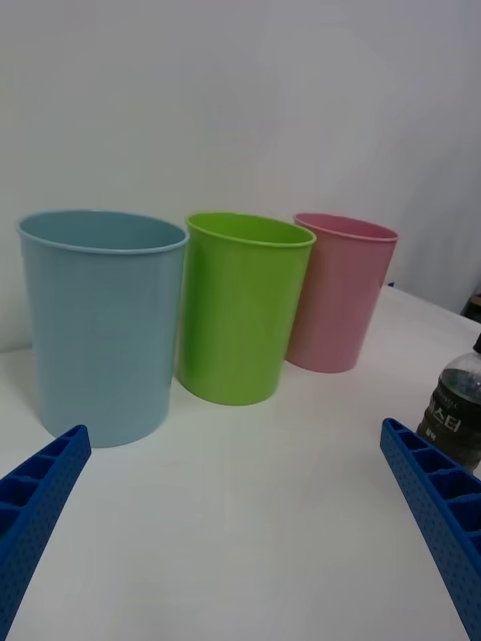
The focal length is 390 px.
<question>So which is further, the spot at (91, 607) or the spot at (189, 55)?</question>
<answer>The spot at (189, 55).</answer>
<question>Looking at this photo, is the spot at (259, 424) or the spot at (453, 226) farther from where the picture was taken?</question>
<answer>The spot at (453, 226).</answer>
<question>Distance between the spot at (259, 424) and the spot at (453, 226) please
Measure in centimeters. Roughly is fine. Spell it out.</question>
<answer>One hundred one centimetres.</answer>
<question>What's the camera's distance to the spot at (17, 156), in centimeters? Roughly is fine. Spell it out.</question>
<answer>Forty-four centimetres.</answer>
